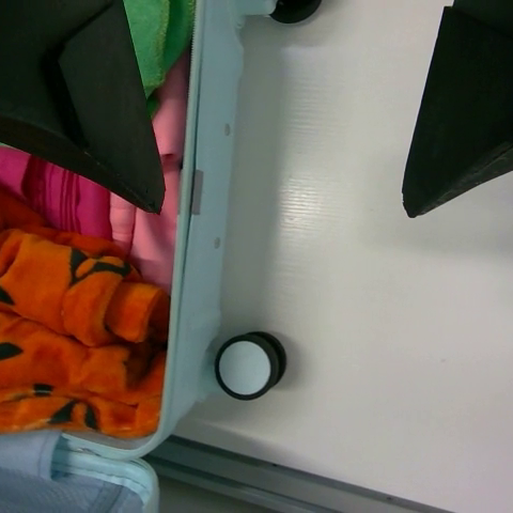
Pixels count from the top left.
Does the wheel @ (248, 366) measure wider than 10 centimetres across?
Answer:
no
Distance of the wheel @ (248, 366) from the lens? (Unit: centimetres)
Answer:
35 centimetres
